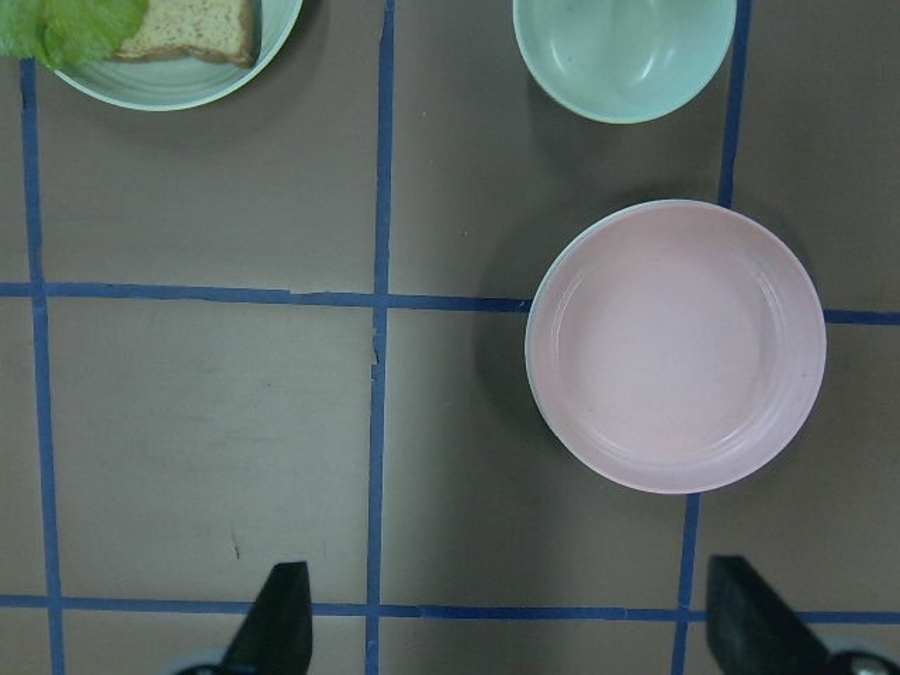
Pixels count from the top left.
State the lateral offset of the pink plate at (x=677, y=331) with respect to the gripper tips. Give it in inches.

Right: 5.8 inches.

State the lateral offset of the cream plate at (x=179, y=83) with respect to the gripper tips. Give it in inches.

Left: 7.7 inches.

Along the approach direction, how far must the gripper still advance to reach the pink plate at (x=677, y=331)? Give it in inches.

12.5 inches.

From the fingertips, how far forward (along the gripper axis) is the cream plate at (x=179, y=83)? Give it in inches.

11.6 inches.

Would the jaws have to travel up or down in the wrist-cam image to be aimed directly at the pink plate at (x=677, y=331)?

Up.

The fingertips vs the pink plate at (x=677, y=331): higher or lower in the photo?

Lower.

